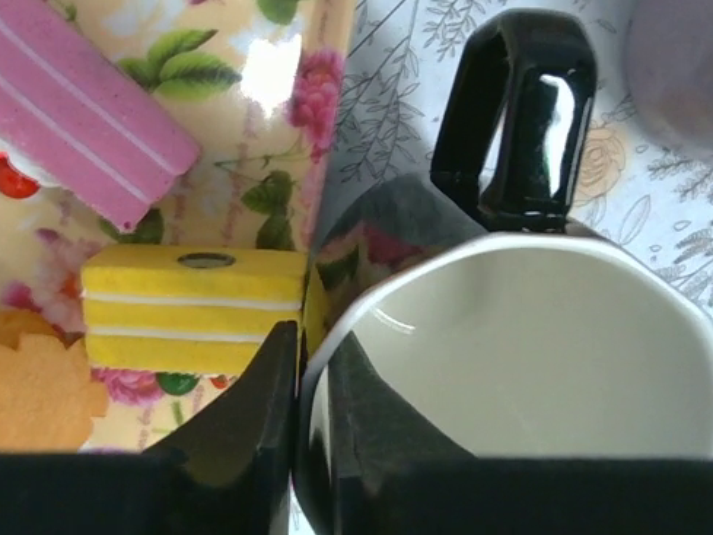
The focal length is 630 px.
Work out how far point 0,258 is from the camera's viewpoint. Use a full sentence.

Looking through the camera, point 0,258 is about 19.4 centimetres away.

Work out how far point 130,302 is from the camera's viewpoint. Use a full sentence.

Looking through the camera, point 130,302 is about 17.8 centimetres away.

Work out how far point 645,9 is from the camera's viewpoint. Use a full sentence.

Looking through the camera, point 645,9 is about 21.1 centimetres away.

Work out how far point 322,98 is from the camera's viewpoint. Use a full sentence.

Looking through the camera, point 322,98 is about 19.2 centimetres away.

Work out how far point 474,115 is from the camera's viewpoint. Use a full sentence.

Looking through the camera, point 474,115 is about 13.7 centimetres away.

